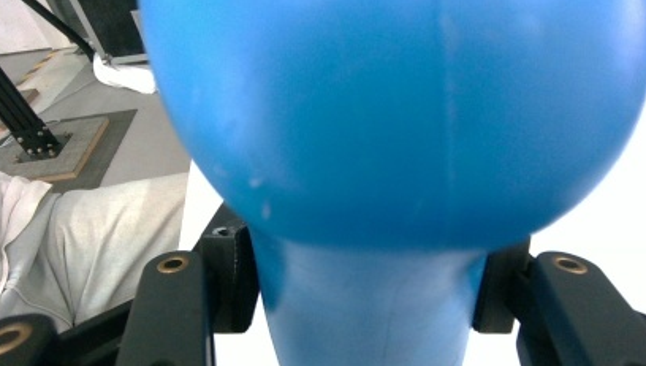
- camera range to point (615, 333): 0.05 m
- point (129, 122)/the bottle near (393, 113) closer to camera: The bottle near (393, 113)
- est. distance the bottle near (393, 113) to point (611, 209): 0.23 m
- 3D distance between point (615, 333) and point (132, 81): 2.07 m
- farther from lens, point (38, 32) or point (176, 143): Point (38, 32)
